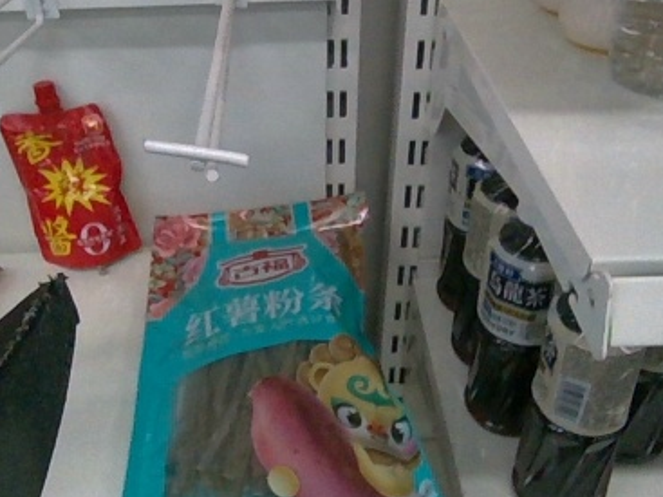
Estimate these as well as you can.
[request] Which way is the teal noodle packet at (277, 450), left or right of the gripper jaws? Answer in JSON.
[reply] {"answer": "left"}
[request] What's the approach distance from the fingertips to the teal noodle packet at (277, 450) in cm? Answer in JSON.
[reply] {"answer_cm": 21.4}
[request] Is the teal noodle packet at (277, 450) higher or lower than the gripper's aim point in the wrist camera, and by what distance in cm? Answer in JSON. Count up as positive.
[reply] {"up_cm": -31.3}
